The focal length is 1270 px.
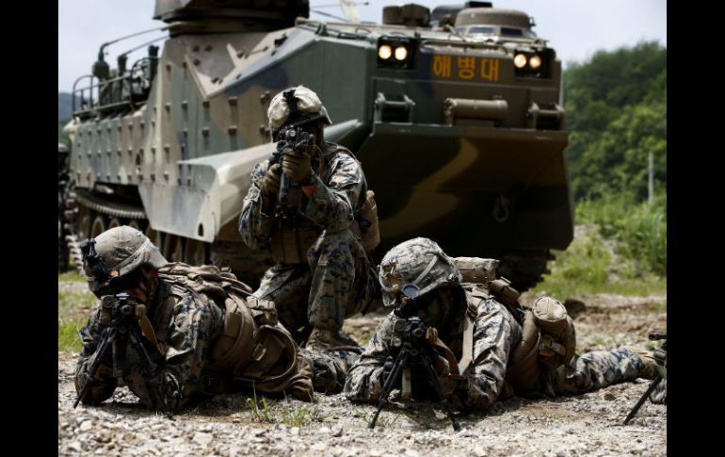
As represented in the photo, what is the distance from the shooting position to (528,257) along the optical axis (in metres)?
11.8

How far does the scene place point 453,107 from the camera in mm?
10078

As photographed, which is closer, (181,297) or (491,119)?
(181,297)

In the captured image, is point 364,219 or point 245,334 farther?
point 364,219

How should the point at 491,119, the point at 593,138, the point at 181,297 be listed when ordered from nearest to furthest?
the point at 181,297, the point at 491,119, the point at 593,138

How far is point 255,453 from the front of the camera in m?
4.83

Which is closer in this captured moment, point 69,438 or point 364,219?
point 69,438

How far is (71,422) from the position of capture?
4.99 m

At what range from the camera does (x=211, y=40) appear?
472 inches

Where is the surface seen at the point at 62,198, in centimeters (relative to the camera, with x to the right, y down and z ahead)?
(-425, -43, 1803)

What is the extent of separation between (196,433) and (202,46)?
741cm

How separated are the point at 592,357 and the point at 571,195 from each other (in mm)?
4516

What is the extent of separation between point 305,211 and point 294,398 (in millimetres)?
1068

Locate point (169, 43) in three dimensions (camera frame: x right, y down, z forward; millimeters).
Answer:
(-1888, -1810, 12477)

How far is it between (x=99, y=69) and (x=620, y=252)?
8.15 metres

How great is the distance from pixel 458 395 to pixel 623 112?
134 feet

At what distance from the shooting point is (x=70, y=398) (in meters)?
6.05

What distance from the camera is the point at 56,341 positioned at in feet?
14.2

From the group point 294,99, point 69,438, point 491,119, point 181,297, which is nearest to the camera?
point 69,438

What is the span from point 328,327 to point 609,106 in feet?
137

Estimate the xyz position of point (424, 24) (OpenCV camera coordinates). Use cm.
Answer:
(59, -197, 1226)

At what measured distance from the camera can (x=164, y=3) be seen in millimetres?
12406

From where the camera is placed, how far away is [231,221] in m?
9.98
